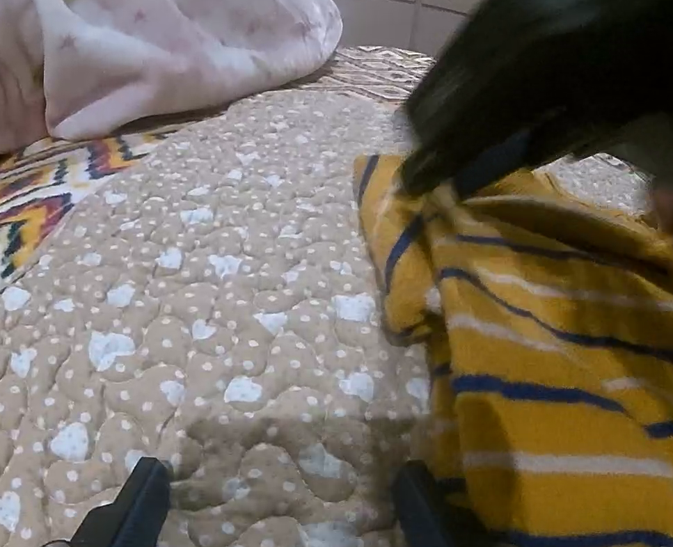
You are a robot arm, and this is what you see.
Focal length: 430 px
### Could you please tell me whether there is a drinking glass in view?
No, there isn't.

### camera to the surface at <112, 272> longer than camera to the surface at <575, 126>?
Yep

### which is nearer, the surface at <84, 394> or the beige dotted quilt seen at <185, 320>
The surface at <84, 394>

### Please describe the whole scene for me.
A beige quilted cover with white hearts and dots is spread out, with a mustard cloth with navy and pale stripes on the right. A blurry dark shape reaches over the striped cloth, and two dark gripper fingers show at the bottom edge. A pale pink fabric lies at the upper left, near a colorful zigzag-patterned textile.

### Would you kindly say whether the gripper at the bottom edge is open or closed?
The gripper is open, with its two dark fingers apart.

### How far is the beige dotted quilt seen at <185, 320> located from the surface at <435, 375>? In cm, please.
9.2 centimetres

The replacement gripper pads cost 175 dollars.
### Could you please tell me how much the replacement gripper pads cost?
The replacement gripper pads cost 175 dollars.

